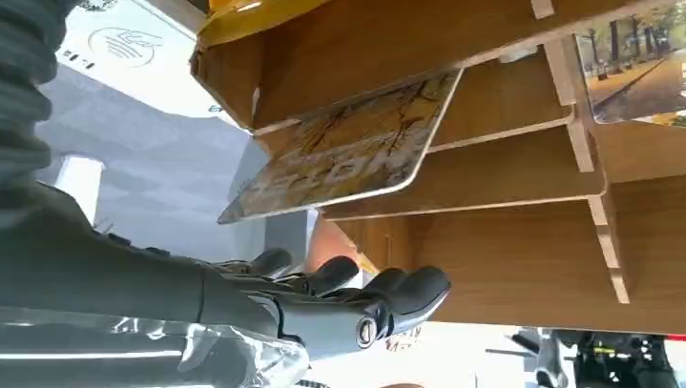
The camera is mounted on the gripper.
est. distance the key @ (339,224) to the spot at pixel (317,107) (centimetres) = Key not found.
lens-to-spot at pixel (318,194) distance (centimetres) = 9
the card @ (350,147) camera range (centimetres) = 10
